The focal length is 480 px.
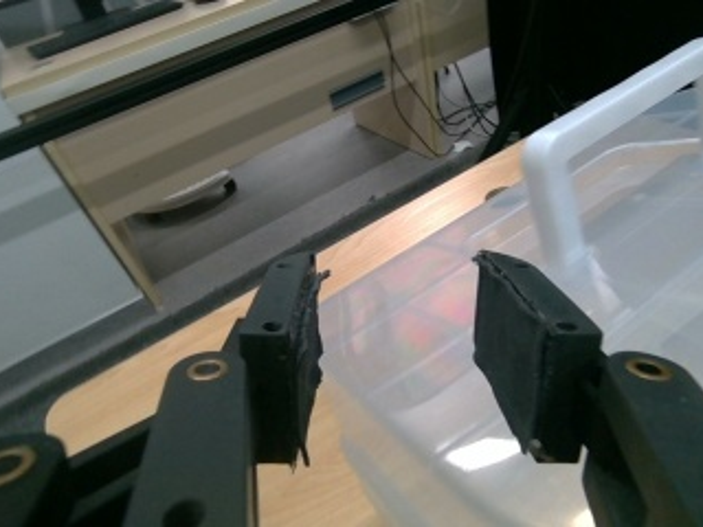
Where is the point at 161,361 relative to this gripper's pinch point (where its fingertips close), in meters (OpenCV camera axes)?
(-0.205, 0.093, 0.375)

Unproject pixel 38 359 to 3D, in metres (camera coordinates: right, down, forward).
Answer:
(-0.925, 0.282, 1.392)

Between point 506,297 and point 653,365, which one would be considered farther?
point 506,297

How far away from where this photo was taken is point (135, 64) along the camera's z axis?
116.8 centimetres

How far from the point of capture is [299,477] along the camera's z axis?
0.363 m

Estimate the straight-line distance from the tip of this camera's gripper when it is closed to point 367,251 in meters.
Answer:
0.440

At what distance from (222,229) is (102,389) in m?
1.354

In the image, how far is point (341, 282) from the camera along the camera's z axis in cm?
52.3

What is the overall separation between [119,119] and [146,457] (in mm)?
1379

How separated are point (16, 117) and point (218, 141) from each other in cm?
49.4

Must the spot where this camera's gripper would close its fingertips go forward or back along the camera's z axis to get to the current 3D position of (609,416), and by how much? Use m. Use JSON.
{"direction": "back", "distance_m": 0.048}

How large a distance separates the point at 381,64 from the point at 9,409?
4.982ft

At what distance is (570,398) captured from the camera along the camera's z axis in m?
0.076

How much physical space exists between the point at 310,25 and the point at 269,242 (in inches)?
31.17

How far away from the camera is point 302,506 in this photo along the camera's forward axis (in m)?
0.346

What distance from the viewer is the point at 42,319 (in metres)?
1.346

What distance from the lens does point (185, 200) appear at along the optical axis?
1.862 meters

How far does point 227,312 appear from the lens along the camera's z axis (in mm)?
523

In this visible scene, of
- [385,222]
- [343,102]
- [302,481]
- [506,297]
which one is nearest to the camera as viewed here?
[506,297]

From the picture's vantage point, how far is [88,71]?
1.129 meters

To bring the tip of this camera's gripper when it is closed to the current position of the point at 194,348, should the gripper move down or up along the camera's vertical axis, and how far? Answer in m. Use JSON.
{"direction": "down", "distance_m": 0.080}

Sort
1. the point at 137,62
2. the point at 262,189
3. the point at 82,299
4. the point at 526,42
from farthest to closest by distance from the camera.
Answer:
the point at 262,189
the point at 82,299
the point at 526,42
the point at 137,62

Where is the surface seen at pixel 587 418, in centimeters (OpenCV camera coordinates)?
(3.6, 2.4, 7.3)

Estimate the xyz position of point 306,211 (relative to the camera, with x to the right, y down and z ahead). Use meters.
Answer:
(-0.166, -0.190, 1.757)

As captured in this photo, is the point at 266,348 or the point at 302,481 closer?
the point at 266,348

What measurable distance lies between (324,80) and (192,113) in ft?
1.381
